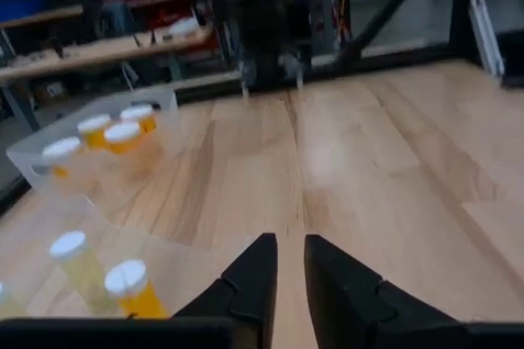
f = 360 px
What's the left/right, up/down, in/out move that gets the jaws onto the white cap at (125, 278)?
It needs 96 mm left, 70 mm down and 92 mm forward.
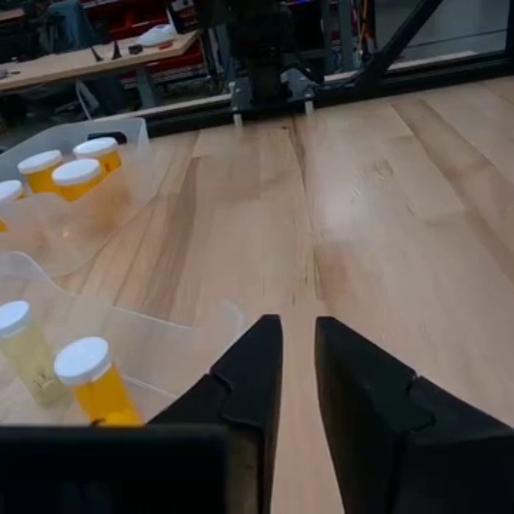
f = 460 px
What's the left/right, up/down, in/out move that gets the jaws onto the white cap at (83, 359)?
It needs 96 mm left, 63 mm down and 94 mm forward.
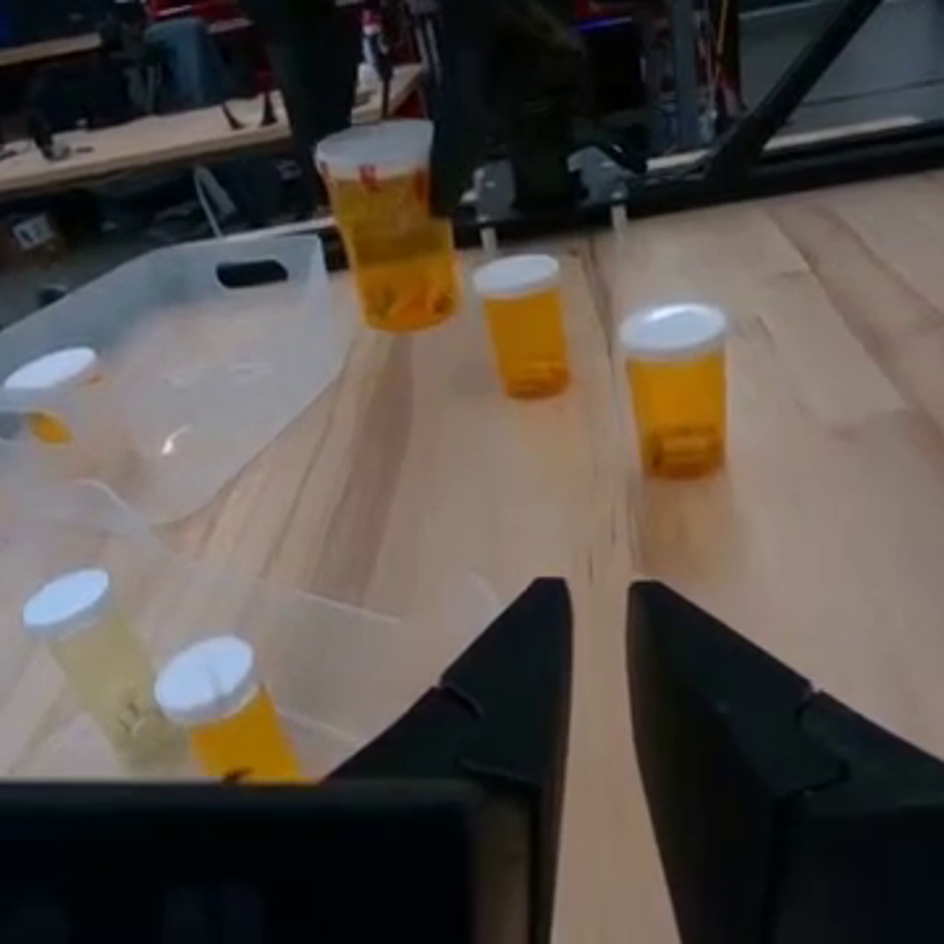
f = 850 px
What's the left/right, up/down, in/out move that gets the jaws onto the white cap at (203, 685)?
It needs 96 mm left, 69 mm down and 92 mm forward.
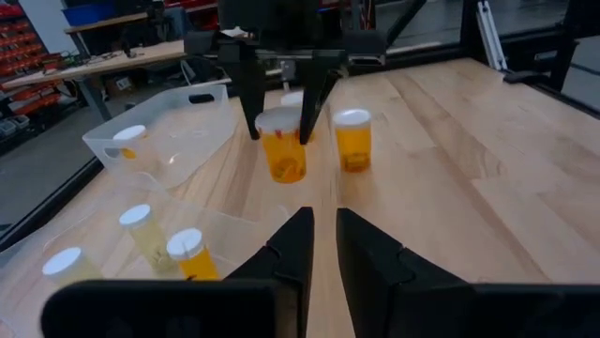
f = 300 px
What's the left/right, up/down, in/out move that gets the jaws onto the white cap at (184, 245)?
It needs 96 mm left, 70 mm down and 92 mm forward.
